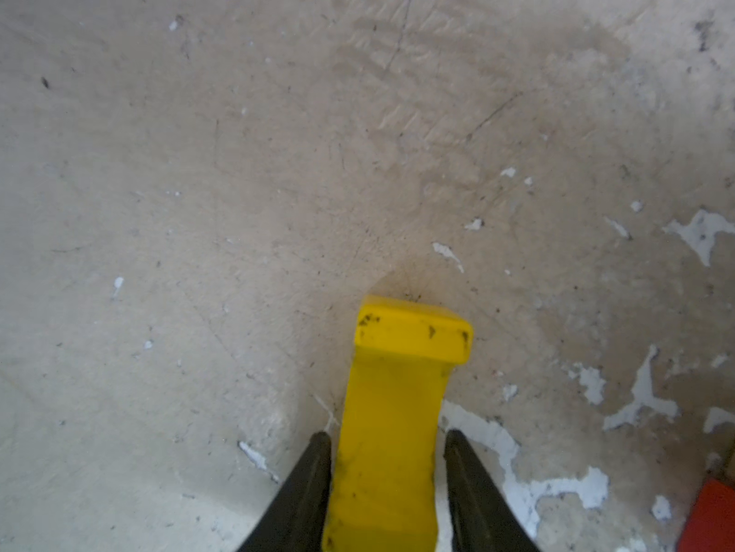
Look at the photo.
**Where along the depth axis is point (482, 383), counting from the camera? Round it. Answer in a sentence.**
I'd estimate 0.10m.

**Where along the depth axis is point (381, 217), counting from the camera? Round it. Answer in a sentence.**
I'd estimate 0.10m.

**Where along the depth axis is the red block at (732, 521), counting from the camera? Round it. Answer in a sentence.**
I'd estimate 0.09m.

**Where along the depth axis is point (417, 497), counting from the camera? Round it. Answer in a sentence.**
I'd estimate 0.08m.

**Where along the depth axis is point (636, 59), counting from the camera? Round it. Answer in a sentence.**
I'd estimate 0.10m.

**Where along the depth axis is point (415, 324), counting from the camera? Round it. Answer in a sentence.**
I'd estimate 0.07m.

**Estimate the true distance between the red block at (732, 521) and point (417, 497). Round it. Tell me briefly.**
About 0.11m.

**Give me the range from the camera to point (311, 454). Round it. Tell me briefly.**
Looks like 0.08m.

